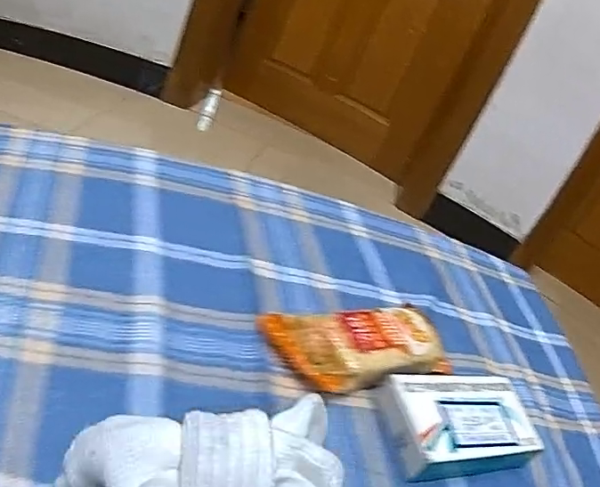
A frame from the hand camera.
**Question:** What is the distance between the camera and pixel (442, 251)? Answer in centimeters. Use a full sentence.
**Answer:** In camera coordinates, pixel (442, 251) has a depth of 43.5 centimeters.

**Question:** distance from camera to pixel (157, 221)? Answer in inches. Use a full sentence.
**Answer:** Pixel (157, 221) appears at a camera distance of 12.1 inches.

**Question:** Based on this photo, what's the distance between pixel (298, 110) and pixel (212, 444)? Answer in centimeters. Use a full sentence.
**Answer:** A string stretched from pixel (298, 110) to pixel (212, 444) would measure 206.5 centimeters.

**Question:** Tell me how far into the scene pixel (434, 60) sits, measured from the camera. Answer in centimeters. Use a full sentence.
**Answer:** The z-distance from the camera to pixel (434, 60) is 183.3 centimeters.

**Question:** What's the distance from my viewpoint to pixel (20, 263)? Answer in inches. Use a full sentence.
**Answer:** The estimated depth of pixel (20, 263) from the camera is 9.4 inches.

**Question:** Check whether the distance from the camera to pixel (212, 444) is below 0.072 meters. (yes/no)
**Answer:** No

